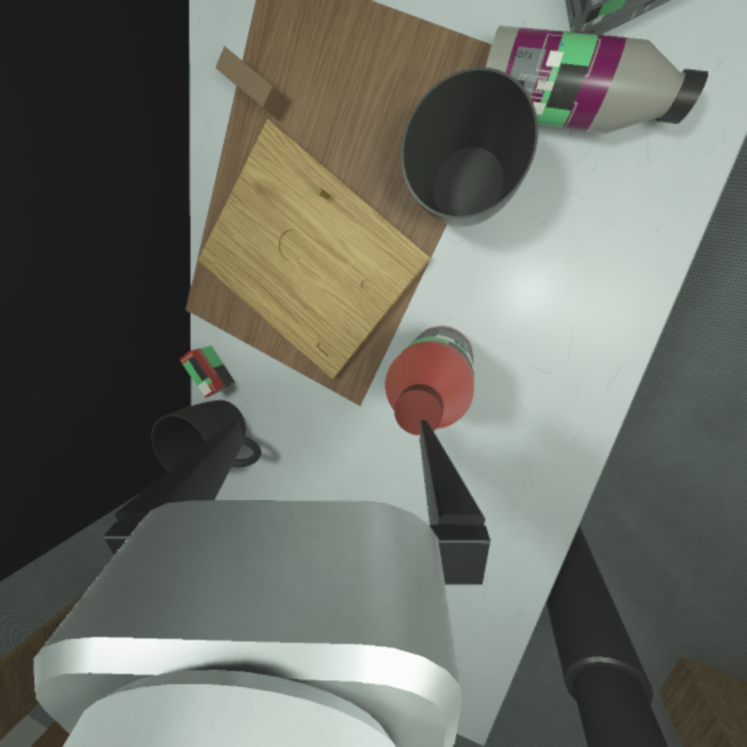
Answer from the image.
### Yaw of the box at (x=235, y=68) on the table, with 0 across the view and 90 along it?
38 deg

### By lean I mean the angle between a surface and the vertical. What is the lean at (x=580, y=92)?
56 deg

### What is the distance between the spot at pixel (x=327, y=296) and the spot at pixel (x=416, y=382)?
0.190 m

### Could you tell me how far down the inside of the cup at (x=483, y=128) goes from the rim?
0.096 m

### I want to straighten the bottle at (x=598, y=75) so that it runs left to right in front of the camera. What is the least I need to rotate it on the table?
14 deg

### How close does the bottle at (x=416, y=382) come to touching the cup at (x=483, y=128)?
0.089 m

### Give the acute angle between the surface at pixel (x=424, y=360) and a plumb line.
31 deg

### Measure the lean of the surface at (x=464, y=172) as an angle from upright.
90 deg

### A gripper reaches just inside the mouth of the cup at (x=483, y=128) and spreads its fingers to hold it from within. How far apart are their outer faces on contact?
0.086 m

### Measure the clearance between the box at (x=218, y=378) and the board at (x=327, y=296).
0.088 m

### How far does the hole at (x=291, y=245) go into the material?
0.003 m

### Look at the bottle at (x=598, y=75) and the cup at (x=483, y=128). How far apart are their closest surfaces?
0.009 m

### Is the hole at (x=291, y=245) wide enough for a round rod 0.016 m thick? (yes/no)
Yes

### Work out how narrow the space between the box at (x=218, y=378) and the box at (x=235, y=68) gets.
0.272 m

